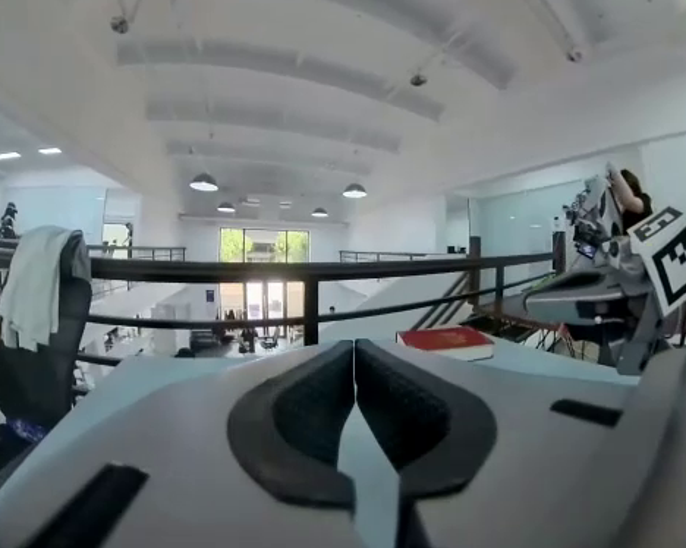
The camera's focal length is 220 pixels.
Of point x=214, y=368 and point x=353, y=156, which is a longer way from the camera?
point x=353, y=156
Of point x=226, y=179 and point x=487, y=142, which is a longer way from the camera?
point x=226, y=179
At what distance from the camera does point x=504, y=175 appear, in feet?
9.3
